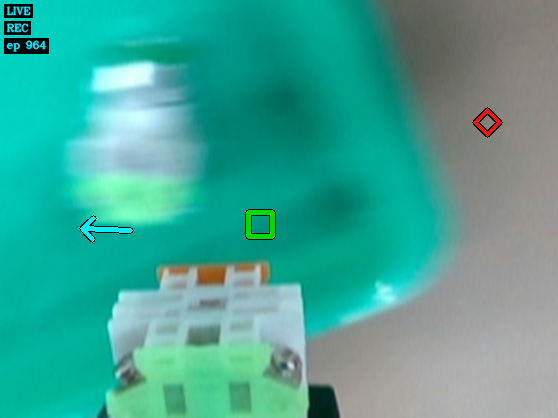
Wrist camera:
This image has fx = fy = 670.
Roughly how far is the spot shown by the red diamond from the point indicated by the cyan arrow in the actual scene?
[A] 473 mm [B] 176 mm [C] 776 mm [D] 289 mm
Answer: [B] 176 mm
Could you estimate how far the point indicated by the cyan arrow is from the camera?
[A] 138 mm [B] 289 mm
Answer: [B] 289 mm
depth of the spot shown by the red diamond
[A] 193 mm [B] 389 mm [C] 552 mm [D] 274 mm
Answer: [D] 274 mm
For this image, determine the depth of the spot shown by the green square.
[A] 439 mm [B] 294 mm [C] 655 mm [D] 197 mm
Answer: [B] 294 mm
